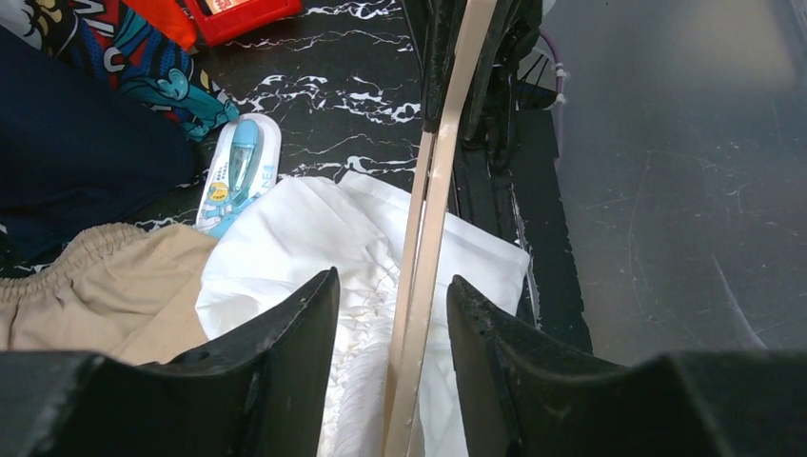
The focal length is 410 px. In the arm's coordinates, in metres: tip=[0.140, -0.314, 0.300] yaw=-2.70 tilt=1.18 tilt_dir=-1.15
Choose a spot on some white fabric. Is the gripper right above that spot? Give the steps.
White fabric: pixel (318, 226)
Spot straight below the gripper: (379, 326)
Gap right in the picture ≈ -0.053 m
Gap up in the picture ≈ 0.082 m
Picture right, in the arm's axes = (cos(yaw), sin(yaw)) = (cos(-2.70), sin(-2.70)) = (-0.904, -0.427)
Picture up, in the arm's axes = (-sin(yaw), cos(yaw)) = (0.427, -0.904)
Move = gap right × picture right + gap up × picture up = -0.053 × (-0.904, -0.427) + 0.082 × (0.427, -0.904) = (0.083, -0.051) m
Goal = tip + move = (0.140, -0.314) + (0.083, -0.051) = (0.223, -0.365) m
Distance to move = √(0.083² + (-0.051)²) = 0.097 m
Lined up (within 0.02 m)? 0.097 ≥ 0.02, so no
